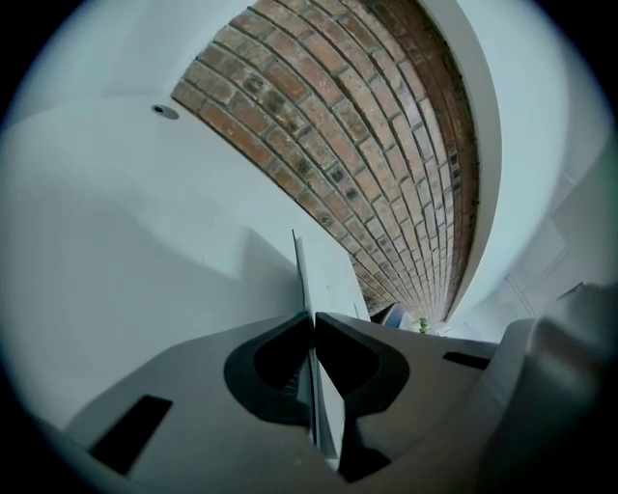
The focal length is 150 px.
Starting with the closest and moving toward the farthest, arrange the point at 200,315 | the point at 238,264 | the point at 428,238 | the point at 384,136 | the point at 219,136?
the point at 200,315 → the point at 238,264 → the point at 219,136 → the point at 384,136 → the point at 428,238

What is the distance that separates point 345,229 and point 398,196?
228 millimetres

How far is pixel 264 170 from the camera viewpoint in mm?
370

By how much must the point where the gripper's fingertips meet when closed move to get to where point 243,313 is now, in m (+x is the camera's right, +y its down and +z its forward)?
(-0.075, 0.017, 0.023)

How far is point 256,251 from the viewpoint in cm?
19.9

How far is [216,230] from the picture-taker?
16.2cm

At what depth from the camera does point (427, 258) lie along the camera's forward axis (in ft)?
2.443

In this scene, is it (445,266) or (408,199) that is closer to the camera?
(408,199)

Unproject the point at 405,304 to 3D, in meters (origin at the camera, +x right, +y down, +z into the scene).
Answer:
(0.931, 0.596, 1.228)

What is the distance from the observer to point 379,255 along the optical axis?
664mm

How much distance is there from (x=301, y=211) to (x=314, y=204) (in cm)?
4.9

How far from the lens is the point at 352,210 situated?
486 millimetres

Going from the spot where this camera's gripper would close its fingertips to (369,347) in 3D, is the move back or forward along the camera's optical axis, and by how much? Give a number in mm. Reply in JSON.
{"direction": "back", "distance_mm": 51}

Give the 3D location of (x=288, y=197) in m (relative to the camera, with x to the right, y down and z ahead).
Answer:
(-0.065, -0.139, 0.423)

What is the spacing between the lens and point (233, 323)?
11.8cm

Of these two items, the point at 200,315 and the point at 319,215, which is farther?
the point at 319,215

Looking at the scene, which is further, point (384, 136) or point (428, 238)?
point (428, 238)

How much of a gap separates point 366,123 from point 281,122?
220 millimetres

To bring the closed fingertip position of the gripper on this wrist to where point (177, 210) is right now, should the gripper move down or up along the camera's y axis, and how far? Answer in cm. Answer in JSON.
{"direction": "up", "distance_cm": 9.0}

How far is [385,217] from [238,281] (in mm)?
541

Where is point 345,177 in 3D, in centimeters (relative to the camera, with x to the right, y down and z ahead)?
(10.4, -19.9, 40.6)

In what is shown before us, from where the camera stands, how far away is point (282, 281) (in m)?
0.207

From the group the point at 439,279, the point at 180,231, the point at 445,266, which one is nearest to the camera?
the point at 180,231

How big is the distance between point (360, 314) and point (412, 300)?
1255mm

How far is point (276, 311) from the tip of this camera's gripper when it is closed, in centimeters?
8.2

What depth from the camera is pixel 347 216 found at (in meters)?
0.500

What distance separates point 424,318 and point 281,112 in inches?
87.81
